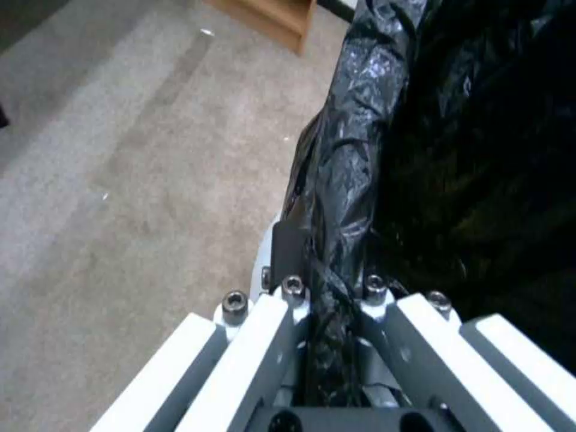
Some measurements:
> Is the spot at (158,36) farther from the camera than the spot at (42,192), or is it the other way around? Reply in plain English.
My answer is the spot at (158,36).
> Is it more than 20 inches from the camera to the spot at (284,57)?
Yes.
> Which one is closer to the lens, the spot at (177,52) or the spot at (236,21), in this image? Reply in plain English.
Pretty sure it's the spot at (177,52).
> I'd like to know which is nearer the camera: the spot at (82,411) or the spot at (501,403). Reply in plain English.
The spot at (501,403) is nearer.
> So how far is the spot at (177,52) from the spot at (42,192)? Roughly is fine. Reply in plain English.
About 17 inches apart.
